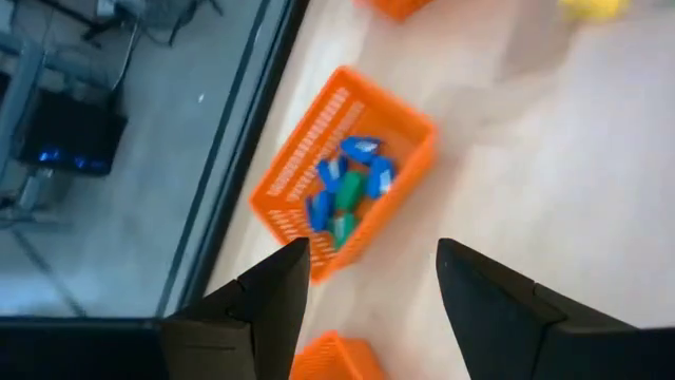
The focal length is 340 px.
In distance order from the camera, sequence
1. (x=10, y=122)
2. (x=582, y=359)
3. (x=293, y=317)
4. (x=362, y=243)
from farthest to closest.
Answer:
1. (x=10, y=122)
2. (x=362, y=243)
3. (x=293, y=317)
4. (x=582, y=359)

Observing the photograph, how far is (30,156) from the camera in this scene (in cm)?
200.4

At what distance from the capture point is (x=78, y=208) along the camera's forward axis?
2.493m

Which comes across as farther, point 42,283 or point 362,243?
point 42,283

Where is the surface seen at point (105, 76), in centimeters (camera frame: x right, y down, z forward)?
(-180.2, -89.8, 259.3)

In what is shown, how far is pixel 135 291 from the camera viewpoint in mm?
1920

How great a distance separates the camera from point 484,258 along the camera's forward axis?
89 millimetres

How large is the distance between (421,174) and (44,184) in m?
3.363

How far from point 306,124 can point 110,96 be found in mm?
2883

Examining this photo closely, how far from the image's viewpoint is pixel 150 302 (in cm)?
183.1

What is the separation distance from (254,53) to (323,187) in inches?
64.70

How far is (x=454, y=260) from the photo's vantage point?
0.091 metres

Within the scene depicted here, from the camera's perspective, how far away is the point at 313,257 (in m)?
0.296

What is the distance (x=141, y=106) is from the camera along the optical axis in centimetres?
227.3

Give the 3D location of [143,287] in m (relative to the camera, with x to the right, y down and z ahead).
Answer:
(-1.095, 0.523, 1.884)

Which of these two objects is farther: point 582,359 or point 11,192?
point 11,192

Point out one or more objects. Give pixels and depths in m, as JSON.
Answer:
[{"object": "orange basket", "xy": [343, 195], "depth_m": 0.310}]

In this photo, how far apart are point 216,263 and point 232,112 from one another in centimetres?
149.8
